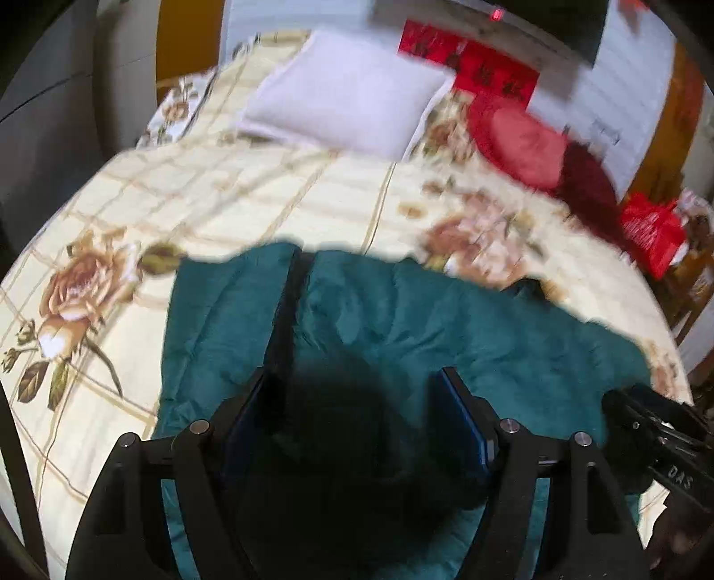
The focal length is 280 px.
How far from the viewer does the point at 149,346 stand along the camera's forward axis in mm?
179

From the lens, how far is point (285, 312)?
0.500ft

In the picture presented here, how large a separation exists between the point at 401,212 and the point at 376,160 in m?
0.20

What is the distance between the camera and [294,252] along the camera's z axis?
0.20m

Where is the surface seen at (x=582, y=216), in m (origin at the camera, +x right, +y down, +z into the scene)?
(0.757, -0.280, 0.659)

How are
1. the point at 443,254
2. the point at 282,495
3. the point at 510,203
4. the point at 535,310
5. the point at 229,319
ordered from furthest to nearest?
the point at 510,203 > the point at 443,254 > the point at 535,310 > the point at 229,319 > the point at 282,495

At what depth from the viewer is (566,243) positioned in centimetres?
43.7

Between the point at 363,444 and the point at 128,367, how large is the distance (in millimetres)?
195

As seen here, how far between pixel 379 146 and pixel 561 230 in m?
0.44

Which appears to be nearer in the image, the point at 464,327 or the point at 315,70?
the point at 464,327

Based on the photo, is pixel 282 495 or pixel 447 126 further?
pixel 447 126

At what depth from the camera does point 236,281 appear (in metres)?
0.16

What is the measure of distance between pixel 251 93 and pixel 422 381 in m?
0.74

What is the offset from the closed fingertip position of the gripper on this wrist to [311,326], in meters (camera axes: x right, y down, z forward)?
(-0.026, -0.020, 0.024)

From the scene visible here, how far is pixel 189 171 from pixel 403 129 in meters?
0.43

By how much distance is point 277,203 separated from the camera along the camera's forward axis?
0.33 metres

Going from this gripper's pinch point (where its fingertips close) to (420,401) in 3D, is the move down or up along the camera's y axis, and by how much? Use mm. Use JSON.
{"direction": "down", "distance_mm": 20}

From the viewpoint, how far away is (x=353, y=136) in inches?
19.09

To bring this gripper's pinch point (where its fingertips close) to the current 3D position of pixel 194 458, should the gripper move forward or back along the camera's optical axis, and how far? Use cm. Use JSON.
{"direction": "back", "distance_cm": 7.6}

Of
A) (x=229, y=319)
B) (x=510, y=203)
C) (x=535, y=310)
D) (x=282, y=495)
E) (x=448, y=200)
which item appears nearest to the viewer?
(x=282, y=495)

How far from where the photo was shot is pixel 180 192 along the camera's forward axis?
0.32 metres

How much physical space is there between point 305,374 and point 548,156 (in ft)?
3.27

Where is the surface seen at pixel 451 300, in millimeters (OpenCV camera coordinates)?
(65, 0, 183)

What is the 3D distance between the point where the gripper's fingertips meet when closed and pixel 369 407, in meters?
0.02

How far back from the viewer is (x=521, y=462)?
5.5 centimetres

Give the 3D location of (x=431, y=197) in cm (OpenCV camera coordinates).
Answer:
(11.9, -16.4, 40.9)

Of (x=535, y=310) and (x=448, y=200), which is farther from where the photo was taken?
(x=448, y=200)
